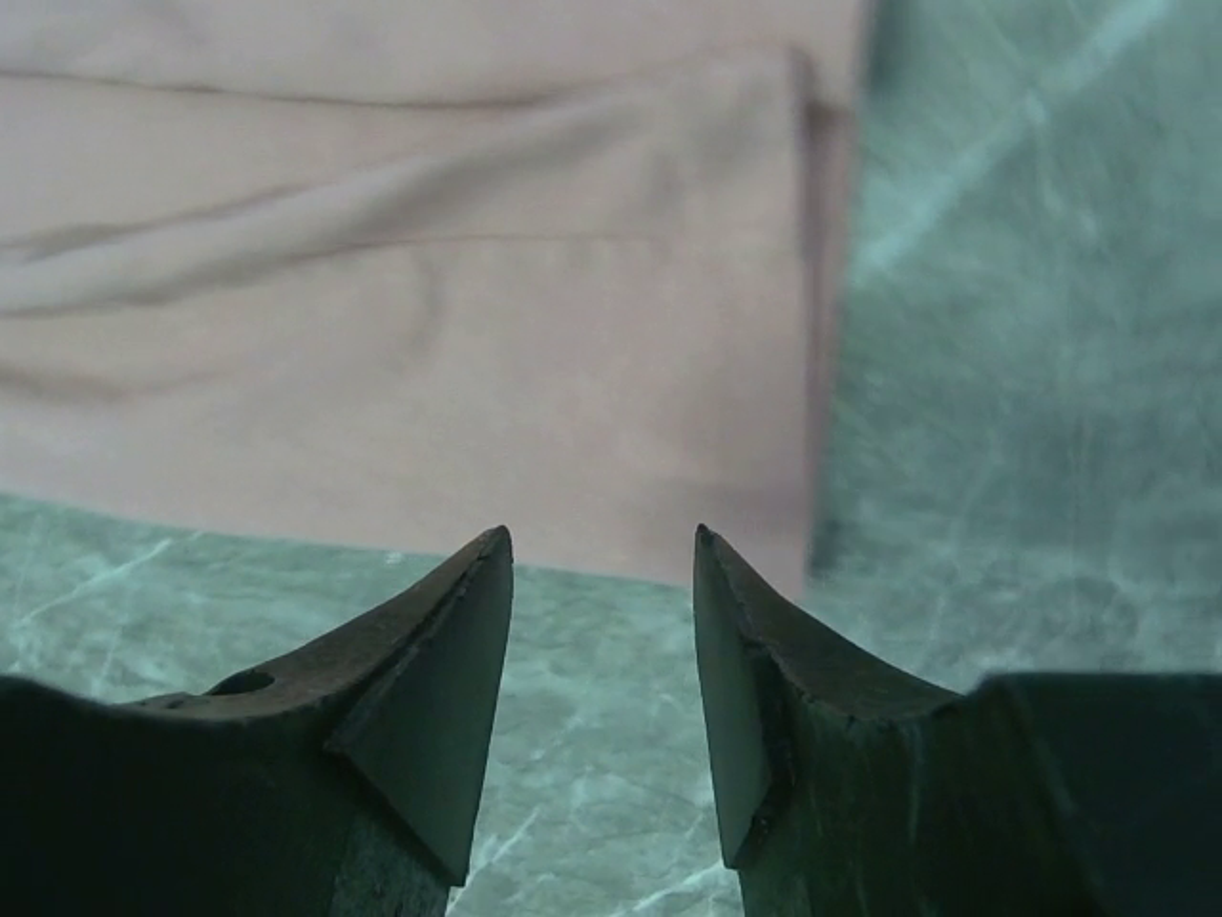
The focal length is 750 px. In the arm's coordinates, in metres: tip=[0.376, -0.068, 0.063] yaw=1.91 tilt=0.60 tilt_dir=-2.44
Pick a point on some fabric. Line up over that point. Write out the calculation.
Fabric: at (417, 325)
Spot straight below the gripper: (653, 465)
Gap right in the picture ~ -0.064 m
Gap up in the picture ~ 0.035 m
Picture right, in the arm's axes = (cos(yaw), sin(yaw)) = (cos(1.91), sin(1.91)) = (-0.333, 0.943)
Picture up, in the arm's axes = (-sin(yaw), cos(yaw)) = (-0.943, -0.333)
Move = gap right * picture right + gap up * picture up = -0.064 * (-0.333, 0.943) + 0.035 * (-0.943, -0.333) = (-0.012, -0.072) m
New position = tip + move = (0.376, -0.068) + (-0.012, -0.072) = (0.364, -0.140) m
Length of the move = sqrt((-0.012)**2 + (-0.072)**2) = 0.073 m
Lined up already (within 0.02 m)? 0.073 >= 0.02, so no
